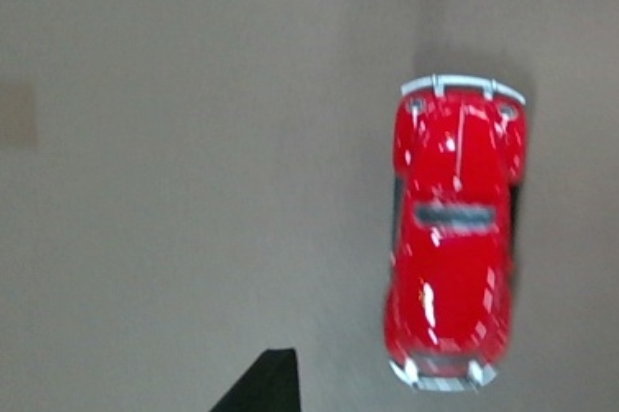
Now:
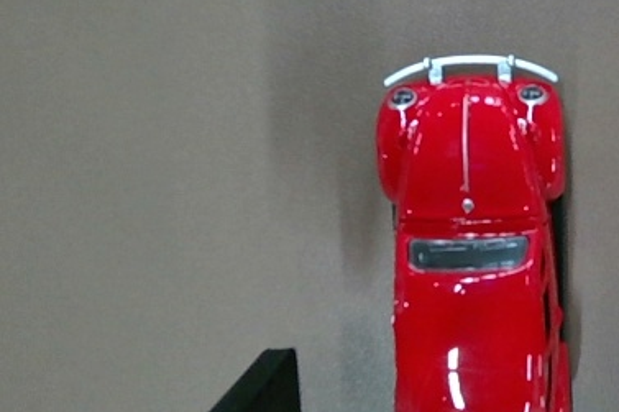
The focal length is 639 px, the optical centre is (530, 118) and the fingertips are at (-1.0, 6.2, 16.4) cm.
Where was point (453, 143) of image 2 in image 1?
[451, 142]
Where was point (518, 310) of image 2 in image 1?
[484, 258]
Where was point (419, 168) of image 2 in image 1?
[426, 157]
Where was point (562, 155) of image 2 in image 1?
[523, 152]
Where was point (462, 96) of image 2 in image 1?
[459, 108]
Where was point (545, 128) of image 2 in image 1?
[514, 135]
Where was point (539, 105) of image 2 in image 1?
[511, 120]
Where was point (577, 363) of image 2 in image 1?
[518, 296]
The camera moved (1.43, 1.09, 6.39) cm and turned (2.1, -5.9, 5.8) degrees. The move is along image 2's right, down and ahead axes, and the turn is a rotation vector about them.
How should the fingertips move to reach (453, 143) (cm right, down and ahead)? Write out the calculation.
Match in image 1: (451, 142)
Lens distortion: small
Without the rotation = (451, 142) rotated by (-2.1, 5.9, -5.8) degrees = (521, 170)
Disparity in x = 521 - 453 = 68 px
Pixels from centre = 521 - 530 = -9 px
Depth = (focal length × move right - pixels from centre × move ahead) / disparity = (639 × 1.43 - (-9) × 6.39) / 68 = (913.77 - (-57.51)) / 68 = 971.28 / 68 = 14.3 cm
Right of the camera = (x - centre x) × depth / focal length = (453 - 530) × 14.3 / 639 = -1.7 cm
Down from the camera = (y - centre y) × depth / focal length = (143 - 118) × 14.3 / 639 = 0.6 cm
Offset = (right, down, depth) - fingertips = (-1.7, 0.6, 14.3) - (-1.0, 6.2, 16.4) = (-0.7, -5.6, -2.1) cm
Would the fingertips close on that exact spot? no
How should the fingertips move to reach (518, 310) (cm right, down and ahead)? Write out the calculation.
Match in image 1: (484, 258)
Lens distortion: small
Without the rotation = (484, 258) rotated by (-2.1, 5.9, -5.8) degrees = (565, 283)
Disparity in x = 565 - 518 = 47 px
Pixels from centre = 565 - 530 = 35 px
Depth = (focal length × move right - pixels from centre × move ahead) / disparity = (639 × 1.43 - 35 × 6.39) / 47 = (913.77 - 223.65) / 47 = 690.12 / 47 = 14.7 cm
Right of the camera = (x - centre x) × depth / focal length = (518 - 530) × 14.7 / 639 = -0.3 cm
Down from the camera = (y - centre y) × depth / focal length = (310 - 118) × 14.7 / 639 = 4.4 cm
Offset = (right, down, depth) - fingertips = (-0.3, 4.4, 14.7) - (-1.0, 6.2, 16.4) = (0.7, -1.8, -1.7) cm
Would the fingertips close on that exact spot? no
